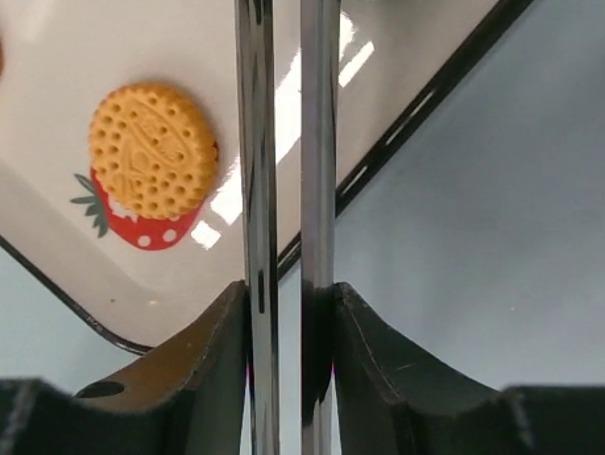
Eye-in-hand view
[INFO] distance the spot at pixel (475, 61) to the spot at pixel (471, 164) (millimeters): 34
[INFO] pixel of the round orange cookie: (152, 149)
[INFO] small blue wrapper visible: NO
